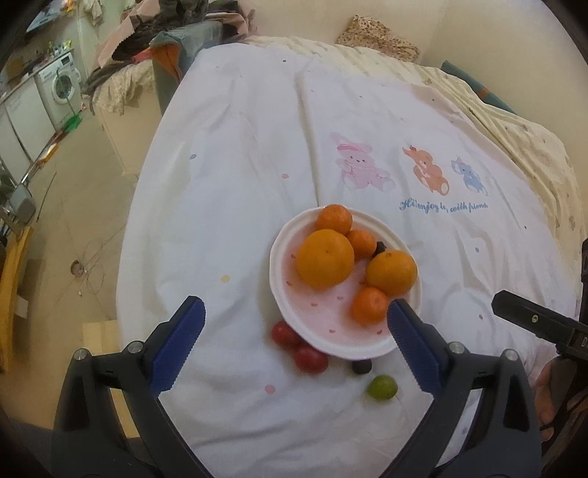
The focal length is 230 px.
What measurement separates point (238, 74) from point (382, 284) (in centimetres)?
57.0

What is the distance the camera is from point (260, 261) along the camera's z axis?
250 millimetres

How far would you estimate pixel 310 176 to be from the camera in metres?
0.342

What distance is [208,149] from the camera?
0.997 feet

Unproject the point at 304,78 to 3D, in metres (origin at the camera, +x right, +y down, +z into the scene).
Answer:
(0.025, -0.415, 0.493)

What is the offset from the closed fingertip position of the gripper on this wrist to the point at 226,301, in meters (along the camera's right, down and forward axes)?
(-0.070, 0.031, 0.085)

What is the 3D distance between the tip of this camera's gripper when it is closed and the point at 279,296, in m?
0.093

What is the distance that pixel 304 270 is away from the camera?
0.234 m

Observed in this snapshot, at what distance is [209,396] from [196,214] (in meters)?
0.203

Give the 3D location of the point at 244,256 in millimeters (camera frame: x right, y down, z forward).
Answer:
(-57, 22, 249)

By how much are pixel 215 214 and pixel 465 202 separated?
474 mm

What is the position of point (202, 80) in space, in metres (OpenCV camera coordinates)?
(-0.181, -0.304, 0.337)

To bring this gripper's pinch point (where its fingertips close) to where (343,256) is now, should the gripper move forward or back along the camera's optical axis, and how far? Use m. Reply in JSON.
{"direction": "forward", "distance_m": 0.100}

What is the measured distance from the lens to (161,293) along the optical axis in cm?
20.1

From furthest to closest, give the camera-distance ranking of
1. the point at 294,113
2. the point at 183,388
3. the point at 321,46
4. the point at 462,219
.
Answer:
the point at 321,46 → the point at 294,113 → the point at 462,219 → the point at 183,388

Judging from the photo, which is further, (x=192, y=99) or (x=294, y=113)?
(x=294, y=113)

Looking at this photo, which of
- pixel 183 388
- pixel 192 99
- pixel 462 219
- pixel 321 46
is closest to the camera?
pixel 183 388

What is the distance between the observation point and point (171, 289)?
206mm

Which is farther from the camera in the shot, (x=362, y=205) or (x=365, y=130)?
(x=365, y=130)

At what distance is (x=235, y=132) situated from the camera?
359 mm

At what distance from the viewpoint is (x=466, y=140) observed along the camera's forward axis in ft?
1.816

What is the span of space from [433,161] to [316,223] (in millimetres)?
364

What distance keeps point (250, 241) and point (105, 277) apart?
2.702 feet

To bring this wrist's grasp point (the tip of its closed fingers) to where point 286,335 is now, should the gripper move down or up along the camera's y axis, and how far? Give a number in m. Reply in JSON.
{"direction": "down", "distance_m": 0.061}

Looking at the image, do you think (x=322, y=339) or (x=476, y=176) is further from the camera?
(x=476, y=176)

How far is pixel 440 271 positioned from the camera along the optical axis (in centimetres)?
29.0

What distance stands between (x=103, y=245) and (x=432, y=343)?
3.580 feet
